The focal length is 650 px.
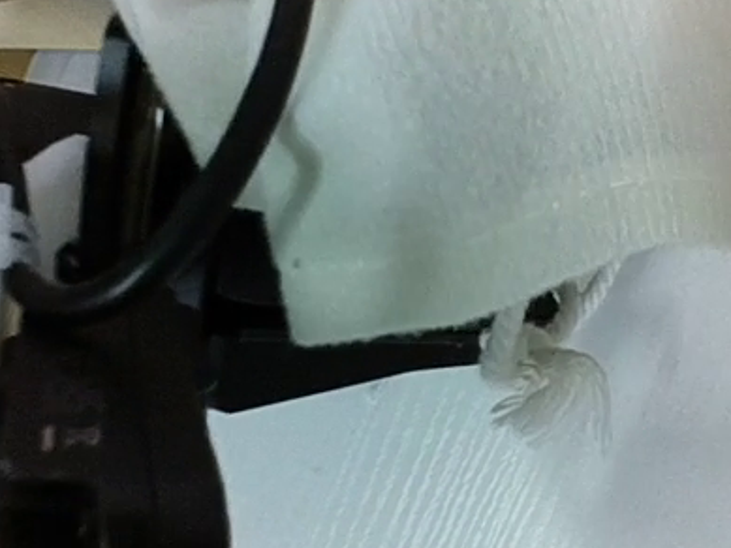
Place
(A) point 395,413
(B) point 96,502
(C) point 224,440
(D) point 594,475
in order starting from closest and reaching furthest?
1. (B) point 96,502
2. (D) point 594,475
3. (A) point 395,413
4. (C) point 224,440

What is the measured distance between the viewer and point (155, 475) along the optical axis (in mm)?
55

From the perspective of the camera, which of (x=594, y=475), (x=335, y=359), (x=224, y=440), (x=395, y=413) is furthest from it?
(x=224, y=440)

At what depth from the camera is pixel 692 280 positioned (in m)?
0.156

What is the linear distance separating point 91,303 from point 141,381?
13mm

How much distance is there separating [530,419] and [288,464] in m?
0.089

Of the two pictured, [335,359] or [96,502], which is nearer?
[96,502]

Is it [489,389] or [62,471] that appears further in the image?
[489,389]

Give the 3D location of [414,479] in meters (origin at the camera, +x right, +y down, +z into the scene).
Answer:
(0.014, 0.063, 0.191)

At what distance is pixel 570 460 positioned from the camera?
166 millimetres

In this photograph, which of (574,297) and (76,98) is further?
(574,297)

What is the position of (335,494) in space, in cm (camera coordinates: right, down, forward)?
(-1.1, 7.3, 20.6)

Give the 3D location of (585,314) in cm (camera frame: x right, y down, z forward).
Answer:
(6.1, 1.1, 17.1)

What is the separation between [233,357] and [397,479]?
91 millimetres

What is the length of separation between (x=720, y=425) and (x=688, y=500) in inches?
0.84

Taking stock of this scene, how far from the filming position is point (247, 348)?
0.410ft

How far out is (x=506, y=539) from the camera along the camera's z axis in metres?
0.171

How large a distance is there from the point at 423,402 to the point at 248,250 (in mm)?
97

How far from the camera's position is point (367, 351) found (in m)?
0.136

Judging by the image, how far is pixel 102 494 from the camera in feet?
0.169

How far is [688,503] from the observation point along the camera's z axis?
0.146 meters

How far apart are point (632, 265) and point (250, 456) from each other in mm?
148

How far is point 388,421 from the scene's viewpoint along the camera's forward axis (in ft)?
0.656
